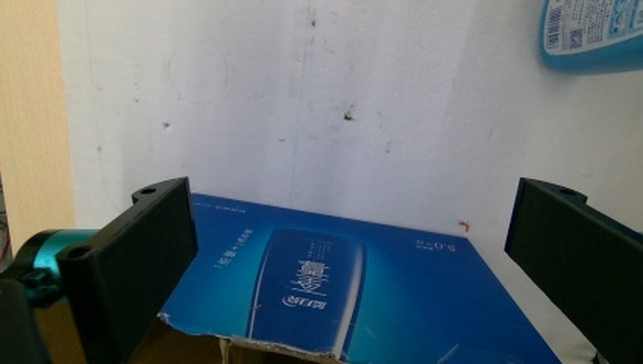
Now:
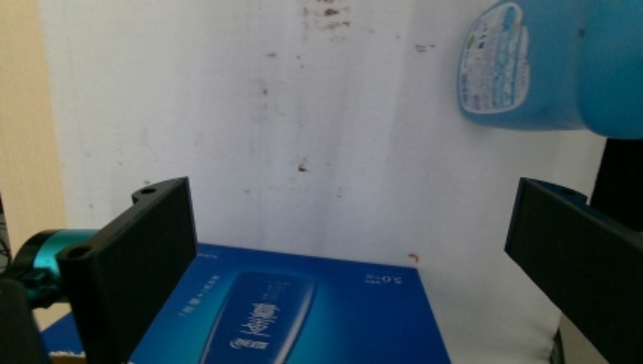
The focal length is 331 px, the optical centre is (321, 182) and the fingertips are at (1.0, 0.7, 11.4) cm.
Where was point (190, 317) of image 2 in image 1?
[227, 269]
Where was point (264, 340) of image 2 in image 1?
[321, 299]
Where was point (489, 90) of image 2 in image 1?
[604, 16]
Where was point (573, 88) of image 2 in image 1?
out of view
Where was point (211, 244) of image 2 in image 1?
[237, 200]
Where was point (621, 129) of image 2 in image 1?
out of view
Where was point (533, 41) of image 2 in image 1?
out of view
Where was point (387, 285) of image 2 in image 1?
[441, 252]
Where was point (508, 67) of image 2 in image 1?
out of view
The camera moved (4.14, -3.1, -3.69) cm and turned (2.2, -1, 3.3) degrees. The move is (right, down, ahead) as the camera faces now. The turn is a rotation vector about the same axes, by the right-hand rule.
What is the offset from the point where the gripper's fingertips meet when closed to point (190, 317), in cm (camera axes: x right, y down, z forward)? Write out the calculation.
Match in image 1: (227, 269)
Lens distortion: small
With the camera's turn undone = (227, 269) rotated by (-2.2, 1, -3.3) degrees = (238, 287)
Parallax in x = 238 - 190 = 48 px
Pixels from centre = 238 - 321 = -83 px
Depth = (focal length * move right - pixels from centre * move ahead) / parallax = (331 * 4.14 - (-83) * (-3.69)) / 48 = (1370.34 - 306.27) / 48 = 1064.07 / 48 = 22.2 cm
Right of the camera: about -8.9 cm
Down from the camera: about 9.1 cm
Offset = (right, down, depth) - fingertips = (-8.9, 9.1, 22.2) - (1.0, 0.7, 11.4) = (-9.9, 8.4, 10.8) cm
If I closed now, would that point be between the fingertips? no
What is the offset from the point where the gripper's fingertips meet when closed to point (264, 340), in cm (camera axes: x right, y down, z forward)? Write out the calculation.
Match in image 1: (321, 299)
Lens distortion: small
With the camera's turn undone = (321, 299) rotated by (-2.2, 1, -3.3) degrees = (334, 313)
Parallax in x = 334 - 264 = 70 px
Pixels from centre = 334 - 321 = 13 px
Depth = (focal length * move right - pixels from centre * move ahead) / parallax = (331 * 4.14 - 13 * (-3.69)) / 70 = (1370.34 - (-47.97)) / 70 = 1418.31 / 70 = 20.3 cm
Right of the camera = (x - centre x) * depth / focal length = (264 - 321) * 20.3 / 331 = -3.5 cm
Down from the camera = (y - centre y) * depth / focal length = (340 - 182) * 20.3 / 331 = 9.7 cm
Offset = (right, down, depth) - fingertips = (-3.5, 9.7, 20.3) - (1.0, 0.7, 11.4) = (-4.5, 9.0, 8.9) cm
If I closed now, would that point be between the fingertips? no
